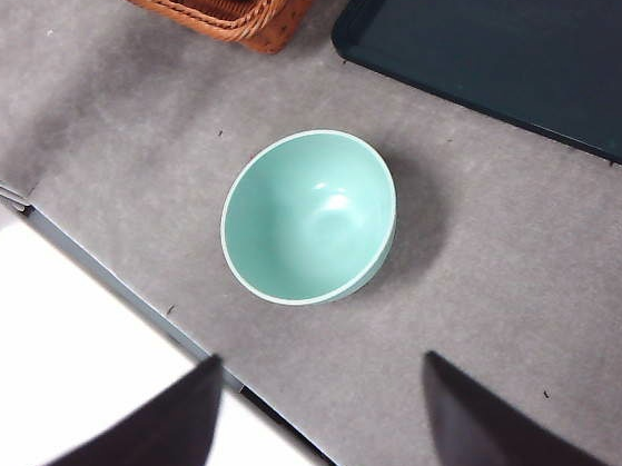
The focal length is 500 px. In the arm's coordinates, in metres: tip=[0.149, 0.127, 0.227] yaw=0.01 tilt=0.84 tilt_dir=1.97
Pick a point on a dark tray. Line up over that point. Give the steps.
Dark tray: at (562, 60)
Spot straight below the gripper: (452, 423)
Offset right in the image ≈ 0.095 m
Offset up in the image ≈ 0.234 m
Image right, in the arm's axes = (cos(yaw), sin(yaw)) = (cos(0.01), sin(0.01)) = (1.000, 0.010)
Image up, in the arm's axes = (-sin(yaw), cos(yaw)) = (-0.010, 1.000)
Move = offset right × image right + offset up × image up = 0.095 × (1.000, 0.010) + 0.234 × (-0.010, 1.000) = (0.093, 0.235) m
Target = tip + move = (0.149, 0.127) + (0.093, 0.235) = (0.242, 0.362) m
Distance to move = √(0.093² + 0.235²) = 0.253 m
Lined up to begin with (within 0.02 m)? 0.253 ≥ 0.02, so no
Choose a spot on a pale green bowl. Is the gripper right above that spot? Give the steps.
Pale green bowl: at (307, 227)
Spot straight below the gripper: (452, 423)
Offset right in the image ≈ -0.092 m
Offset up in the image ≈ 0.139 m
Image right, in the arm's axes = (cos(yaw), sin(yaw)) = (cos(0.01), sin(0.01)) = (1.000, 0.010)
Image up, in the arm's axes = (-sin(yaw), cos(yaw)) = (-0.010, 1.000)
Move = offset right × image right + offset up × image up = -0.092 × (1.000, 0.010) + 0.139 × (-0.010, 1.000) = (-0.093, 0.138) m
Target = tip + move = (0.149, 0.127) + (-0.093, 0.138) = (0.056, 0.265) m
Distance to move = √((-0.093)² + 0.138²) = 0.166 m
Lined up (within 0.02 m)? 0.166 ≥ 0.02, so no
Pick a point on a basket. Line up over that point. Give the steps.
Basket: at (263, 22)
Spot straight below the gripper: (452, 423)
Offset right in the image ≈ -0.105 m
Offset up in the image ≈ 0.285 m
Image right, in the arm's axes = (cos(yaw), sin(yaw)) = (cos(0.01), sin(0.01)) = (1.000, 0.010)
Image up, in the arm's axes = (-sin(yaw), cos(yaw)) = (-0.010, 1.000)
Move = offset right × image right + offset up × image up = -0.105 × (1.000, 0.010) + 0.285 × (-0.010, 1.000) = (-0.108, 0.284) m
Target = tip + move = (0.149, 0.127) + (-0.108, 0.284) = (0.041, 0.411) m
Distance to move = √((-0.108)² + 0.284²) = 0.304 m
Lined up to begin with (within 0.02 m)? 0.304 ≥ 0.02, so no
